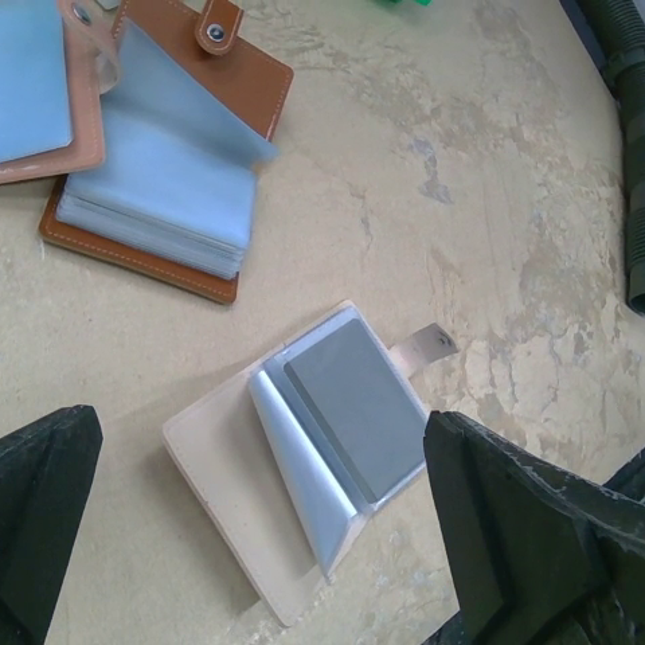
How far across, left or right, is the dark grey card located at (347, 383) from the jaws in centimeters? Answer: right 3.8 cm
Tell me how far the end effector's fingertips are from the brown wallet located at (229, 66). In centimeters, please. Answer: roughly 25.3 cm
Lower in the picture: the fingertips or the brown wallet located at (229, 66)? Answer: the fingertips
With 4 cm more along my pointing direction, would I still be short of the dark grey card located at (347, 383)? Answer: yes
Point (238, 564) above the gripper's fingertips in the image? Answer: no
